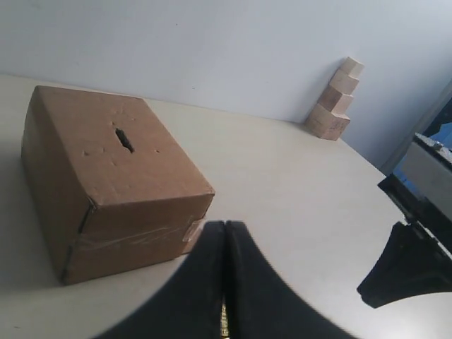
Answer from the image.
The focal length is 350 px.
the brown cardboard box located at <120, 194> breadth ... 171 mm.
